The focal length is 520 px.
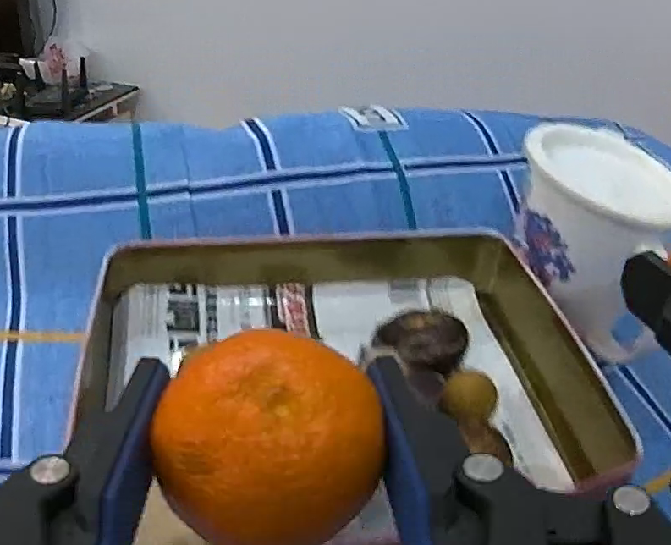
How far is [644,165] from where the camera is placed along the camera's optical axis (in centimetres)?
25.4

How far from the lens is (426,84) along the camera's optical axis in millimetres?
1143

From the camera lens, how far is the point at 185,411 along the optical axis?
0.090 m

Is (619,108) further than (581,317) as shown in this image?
Yes

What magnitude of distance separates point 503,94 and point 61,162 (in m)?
1.043

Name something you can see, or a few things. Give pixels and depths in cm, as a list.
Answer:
- bigger orange (266, 441): 8.6 cm
- dark fruit (422, 338): 22.7 cm

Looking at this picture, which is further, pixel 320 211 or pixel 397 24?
pixel 397 24

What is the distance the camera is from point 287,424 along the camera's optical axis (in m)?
0.088

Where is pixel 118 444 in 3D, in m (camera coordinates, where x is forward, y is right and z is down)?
(0.081, -0.037, 0.031)

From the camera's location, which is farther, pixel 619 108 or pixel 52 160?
pixel 619 108

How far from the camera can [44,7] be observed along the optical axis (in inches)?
52.70

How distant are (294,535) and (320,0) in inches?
48.65

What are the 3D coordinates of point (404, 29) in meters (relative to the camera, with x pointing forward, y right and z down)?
(1.084, 0.171, -0.548)

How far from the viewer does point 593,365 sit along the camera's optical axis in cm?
19.4

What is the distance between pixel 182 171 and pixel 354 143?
0.349 feet

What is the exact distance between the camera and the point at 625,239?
212 millimetres

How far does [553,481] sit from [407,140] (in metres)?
0.220

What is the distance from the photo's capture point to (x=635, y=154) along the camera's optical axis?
26.0 cm
